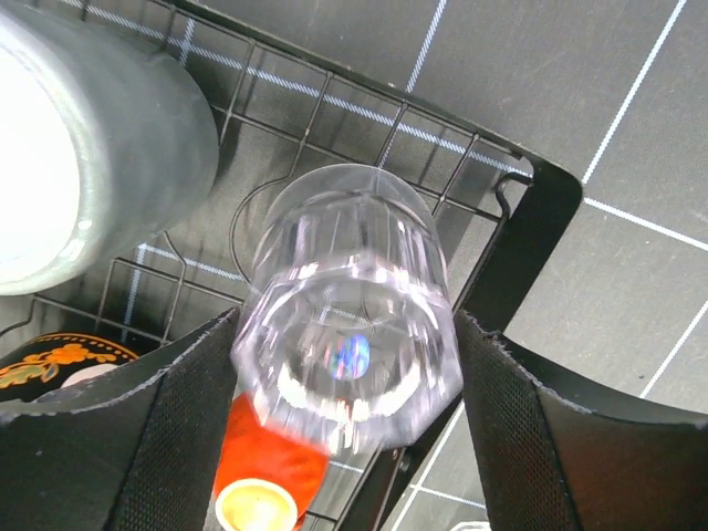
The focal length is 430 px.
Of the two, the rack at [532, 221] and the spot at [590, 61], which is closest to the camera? the rack at [532, 221]
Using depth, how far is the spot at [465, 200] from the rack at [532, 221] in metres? 0.059 metres
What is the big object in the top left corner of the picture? It is a grey-green, rounded container, such as a cup or mug, with a white end facing the camera.
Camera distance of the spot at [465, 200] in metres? 0.231 metres
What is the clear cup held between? The two black gripper fingers
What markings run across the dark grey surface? Thin, pale lines cross it in a grid pattern.
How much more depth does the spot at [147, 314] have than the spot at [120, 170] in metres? 0.128 metres
